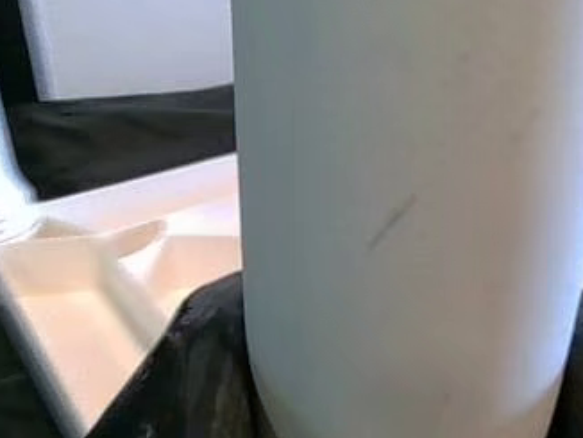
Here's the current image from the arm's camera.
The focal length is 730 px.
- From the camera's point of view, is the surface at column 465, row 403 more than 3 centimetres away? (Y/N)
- Y
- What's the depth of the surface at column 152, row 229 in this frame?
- 40.1 centimetres
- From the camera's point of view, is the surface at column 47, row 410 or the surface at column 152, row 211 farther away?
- the surface at column 152, row 211
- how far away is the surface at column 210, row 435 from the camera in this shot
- 6.2 centimetres
